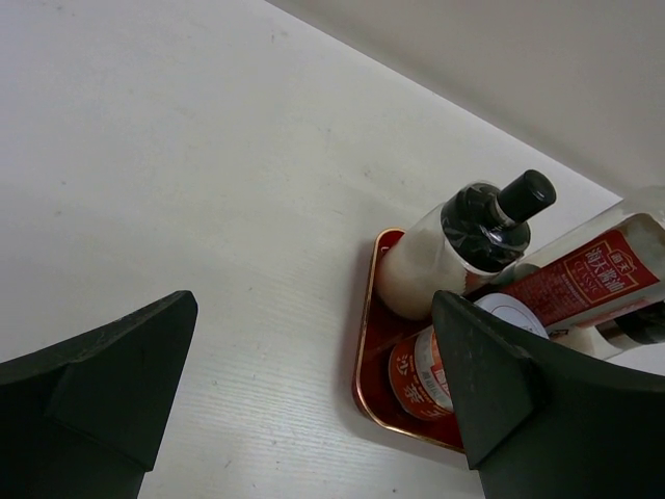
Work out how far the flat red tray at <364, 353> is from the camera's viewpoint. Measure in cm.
~29.5 cm.
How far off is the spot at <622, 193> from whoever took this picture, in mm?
~701 mm.
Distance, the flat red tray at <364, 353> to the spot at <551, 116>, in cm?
~51.5 cm.
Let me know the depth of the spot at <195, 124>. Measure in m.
~0.337 m.
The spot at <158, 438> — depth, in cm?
~12.0 cm.
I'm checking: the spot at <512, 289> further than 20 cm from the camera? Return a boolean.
True
